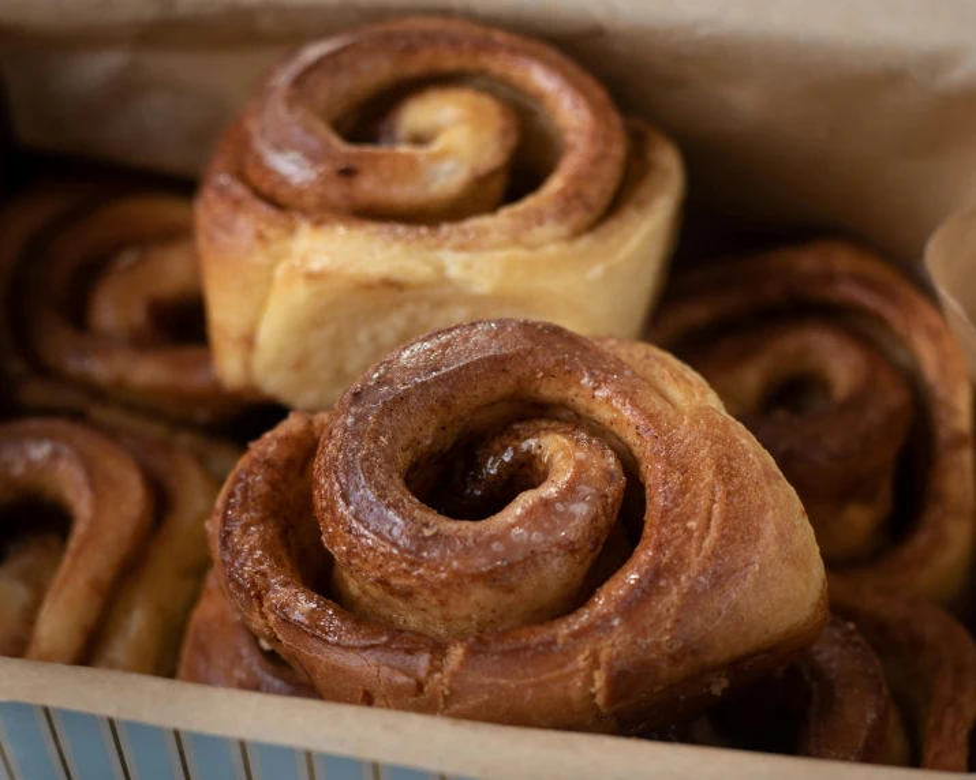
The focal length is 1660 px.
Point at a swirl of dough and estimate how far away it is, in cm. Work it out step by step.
Pixel: (522, 533)
Endpoints: (216, 517), (816, 555)
Size in pixels = sqrt((816 - 216)**2 + (555 - 517)**2) = 601 px
Physical size ~ 9.5 cm
Depth = focal length * physical size / size in pixels = 1660 * 9.5 / 601 = 26.2 cm
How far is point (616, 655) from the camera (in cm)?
25.2
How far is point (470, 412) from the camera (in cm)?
27.4
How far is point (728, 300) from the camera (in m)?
0.363
